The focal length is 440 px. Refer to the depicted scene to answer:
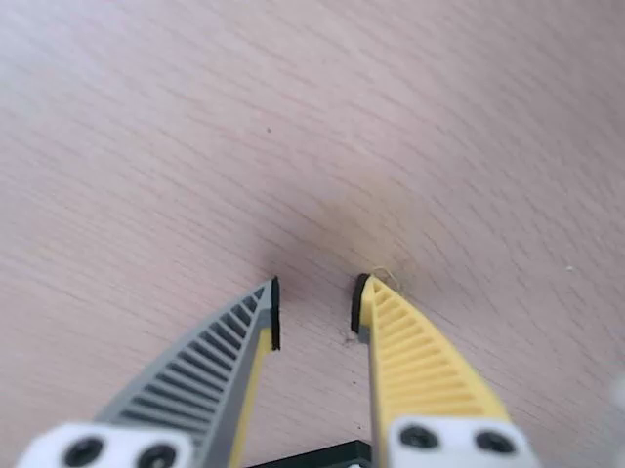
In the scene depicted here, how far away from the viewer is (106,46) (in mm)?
85

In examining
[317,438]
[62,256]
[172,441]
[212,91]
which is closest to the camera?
[172,441]

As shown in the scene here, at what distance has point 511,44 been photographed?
0.291 feet

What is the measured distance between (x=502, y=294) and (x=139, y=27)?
11.4 cm

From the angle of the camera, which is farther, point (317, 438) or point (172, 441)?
point (317, 438)

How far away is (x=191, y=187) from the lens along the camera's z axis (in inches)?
4.07

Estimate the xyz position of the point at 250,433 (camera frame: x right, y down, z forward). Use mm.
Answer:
(-19, 74, 161)

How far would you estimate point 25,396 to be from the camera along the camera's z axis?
0.144 meters

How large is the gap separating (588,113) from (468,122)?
2.7cm

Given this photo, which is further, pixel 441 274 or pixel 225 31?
pixel 441 274

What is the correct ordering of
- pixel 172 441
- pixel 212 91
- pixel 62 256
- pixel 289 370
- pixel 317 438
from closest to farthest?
pixel 172 441, pixel 212 91, pixel 62 256, pixel 289 370, pixel 317 438

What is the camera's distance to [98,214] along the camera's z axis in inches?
4.18

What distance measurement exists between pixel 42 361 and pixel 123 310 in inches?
1.38

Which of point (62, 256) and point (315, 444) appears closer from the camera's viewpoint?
point (62, 256)

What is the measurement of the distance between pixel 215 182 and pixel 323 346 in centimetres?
6.4

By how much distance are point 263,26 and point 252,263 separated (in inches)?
2.28

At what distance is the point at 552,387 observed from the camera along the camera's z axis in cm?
15.5

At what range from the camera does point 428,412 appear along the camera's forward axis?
8.1cm

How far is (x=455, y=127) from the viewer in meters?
0.098

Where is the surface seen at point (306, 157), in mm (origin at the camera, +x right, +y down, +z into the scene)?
(1, -16, 100)

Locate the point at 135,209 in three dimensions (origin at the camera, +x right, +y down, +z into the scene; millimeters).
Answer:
(-40, -5, 106)

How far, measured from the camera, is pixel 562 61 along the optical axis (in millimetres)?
92

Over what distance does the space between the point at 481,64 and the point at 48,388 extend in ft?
0.503
